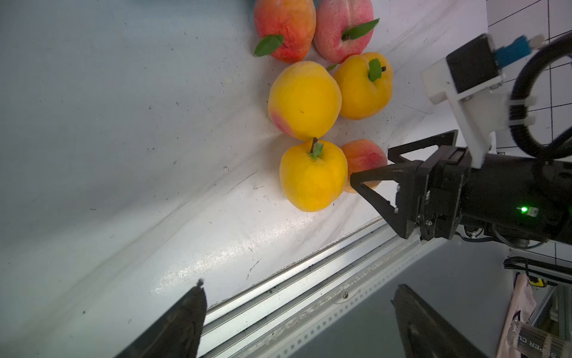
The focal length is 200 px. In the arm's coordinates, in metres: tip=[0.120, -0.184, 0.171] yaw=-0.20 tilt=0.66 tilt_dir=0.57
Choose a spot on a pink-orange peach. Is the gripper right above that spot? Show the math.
Pink-orange peach: at (366, 157)
Spot straight below the gripper: (228, 222)
Error right in the picture ~ 0.145 m
Error up in the picture ~ 0.070 m
Picture right, in the arm's axes = (cos(yaw), sin(yaw)) = (cos(-0.20), sin(-0.20)) = (0.980, -0.199)
Picture up, in the arm's axes = (-sin(yaw), cos(yaw)) = (0.199, 0.980)
Move = error right * picture right + error up * picture up = 0.145 * (0.980, -0.199) + 0.070 * (0.199, 0.980) = (0.156, 0.040) m
Target = tip + move = (0.120, -0.184) + (0.156, 0.040) = (0.276, -0.144) m
Length of the move = sqrt(0.156**2 + 0.040**2) = 0.161 m
Lined up (within 0.02 m)? 0.161 >= 0.02, so no
